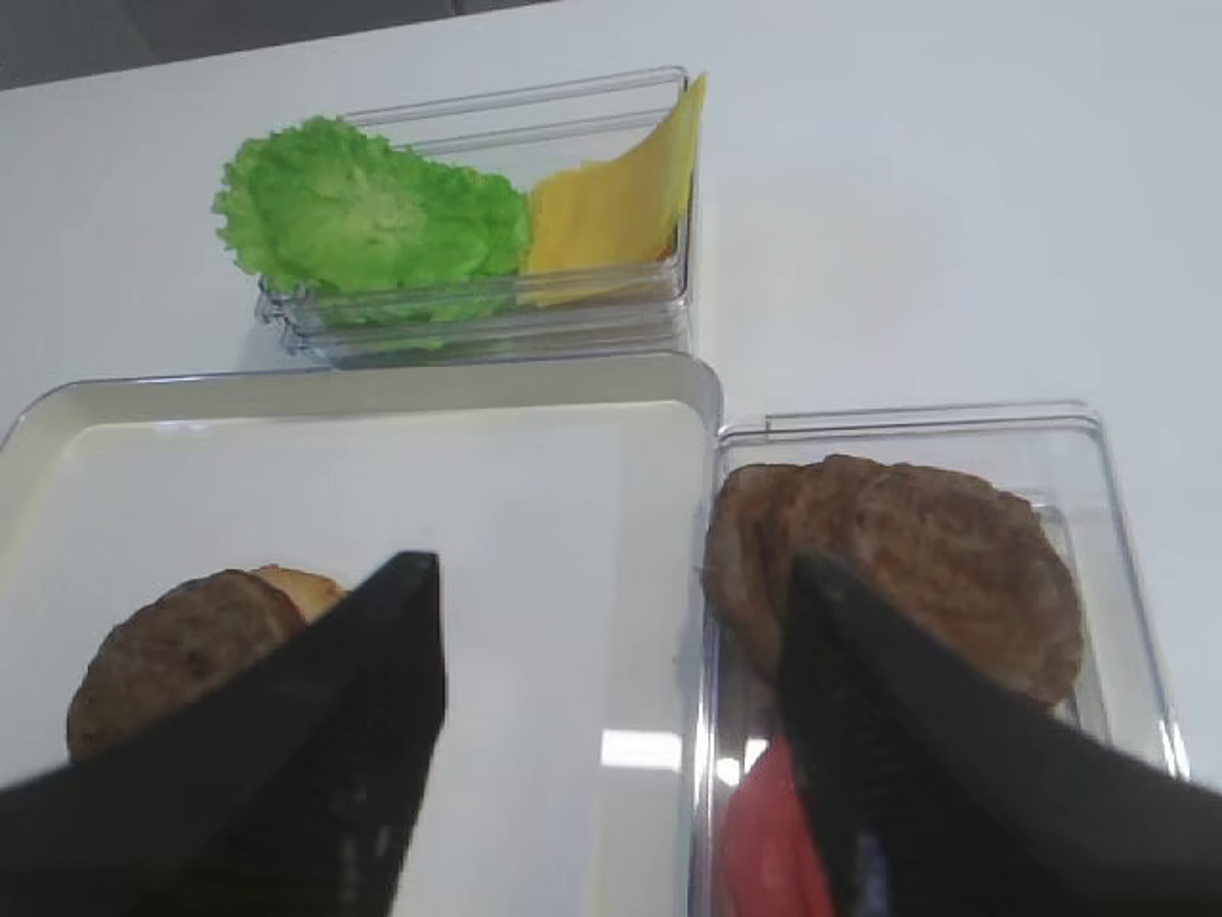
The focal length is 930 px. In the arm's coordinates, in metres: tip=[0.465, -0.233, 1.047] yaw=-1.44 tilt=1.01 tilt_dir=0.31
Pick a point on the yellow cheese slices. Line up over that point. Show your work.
Yellow cheese slices: pixel (621, 201)
Where the gripper would land: (786, 875)
Offset right in the image: about -0.047 m
Offset up in the image: about 0.295 m
Image right, in the arm's axes = (cos(yaw), sin(yaw)) = (cos(-1.44), sin(-1.44)) = (0.130, -0.991)
Image up, in the arm's axes = (-sin(yaw), cos(yaw)) = (0.991, 0.130)
Move = offset right * image right + offset up * image up = -0.047 * (0.130, -0.991) + 0.295 * (0.991, 0.130) = (0.286, 0.085) m
New position = tip + move = (0.465, -0.233) + (0.286, 0.085) = (0.751, -0.148) m
Distance to move = sqrt(0.286^2 + 0.085^2) = 0.298 m
Lined up to begin with (within 0.02 m)? 0.298 >= 0.02, so no
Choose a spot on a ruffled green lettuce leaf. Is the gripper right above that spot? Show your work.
Ruffled green lettuce leaf: pixel (373, 214)
Where the gripper would land: (786, 875)
Offset right in the image: about -0.170 m
Offset up in the image: about 0.303 m
Image right, in the arm's axes = (cos(yaw), sin(yaw)) = (cos(-1.44), sin(-1.44)) = (0.130, -0.991)
Image up, in the arm's axes = (-sin(yaw), cos(yaw)) = (0.991, 0.130)
Move = offset right * image right + offset up * image up = -0.170 * (0.130, -0.991) + 0.303 * (0.991, 0.130) = (0.278, 0.208) m
New position = tip + move = (0.465, -0.233) + (0.278, 0.208) = (0.743, -0.025) m
Distance to move = sqrt(0.278^2 + 0.208^2) = 0.347 m
Lined up (within 0.02 m)? 0.347 >= 0.02, so no
